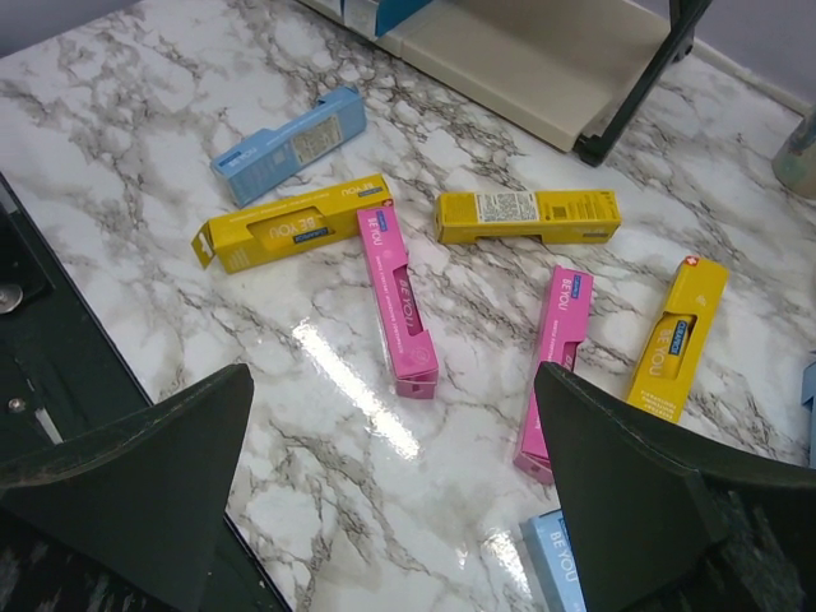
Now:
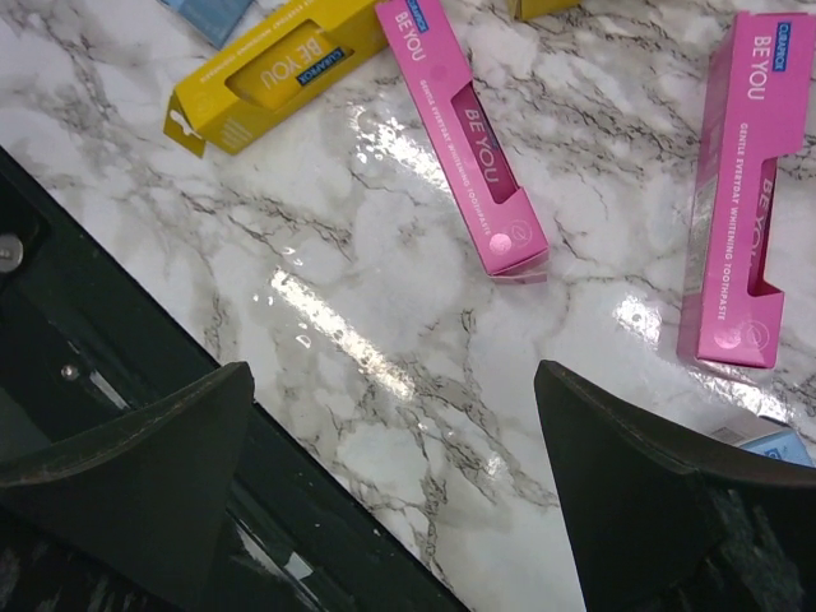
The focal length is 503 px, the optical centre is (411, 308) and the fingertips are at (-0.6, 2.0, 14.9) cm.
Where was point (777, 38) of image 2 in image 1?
[573, 282]
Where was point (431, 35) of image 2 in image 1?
[388, 233]
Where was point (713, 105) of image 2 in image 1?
[544, 312]
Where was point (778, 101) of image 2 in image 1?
[573, 313]
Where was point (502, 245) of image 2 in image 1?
[409, 361]
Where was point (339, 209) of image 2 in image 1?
[297, 326]
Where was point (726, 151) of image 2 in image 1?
[546, 333]
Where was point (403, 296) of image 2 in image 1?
[330, 392]
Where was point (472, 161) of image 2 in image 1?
[399, 308]
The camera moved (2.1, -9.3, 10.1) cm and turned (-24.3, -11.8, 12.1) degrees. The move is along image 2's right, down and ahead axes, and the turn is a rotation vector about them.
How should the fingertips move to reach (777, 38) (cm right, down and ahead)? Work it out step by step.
Same point in image 1: (573, 282)
Lens distortion: small
Without the rotation = (573, 282) rotated by (24.3, 11.8, -12.1) degrees = (695, -24)
Disparity in x = 695 - 777 = -82 px
Pixels from centre = 695 - 411 = 284 px
Depth = (focal length * move right - pixels from centre * move ahead) / disparity = (503 * 2.1 - 284 * 10.1) / (-82) = (1056.3 - 2868.4) / (-82) = -1812.1 / (-82) = 22.1 cm
Right of the camera ≈ 16.3 cm
Down from the camera ≈ -12.0 cm
Offset = (right, down, depth) - fingertips = (16.3, -12.0, 22.1) - (-0.6, 2.0, 14.9) = (16.9, -14.0, 7.2) cm
Between the fingers? no
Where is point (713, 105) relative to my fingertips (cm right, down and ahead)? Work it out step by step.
Same point in image 1: (544, 312)
Lens distortion: small
Without the rotation = (544, 312) rotated by (24.3, 11.8, -12.1) degrees = (658, 28)
Disparity in y = 28 - 105 = -77 px
Pixels from centre = 28 - 308 = -280 px
Depth = (focal length * move down - pixels from centre * move ahead) / disparity = (503 * (-9.3) - (-280) * 10.1) / (-77) = (-4677.9 - (-2828)) / (-77) = -1849.9 / (-77) = 24.0 cm
Right of the camera ≈ 14.6 cm
Down from the camera ≈ -9.9 cm
Offset = (right, down, depth) - fingertips = (14.6, -9.9, 24.0) - (-0.6, 2.0, 14.9) = (15.2, -11.9, 9.1) cm
Between the fingers? no
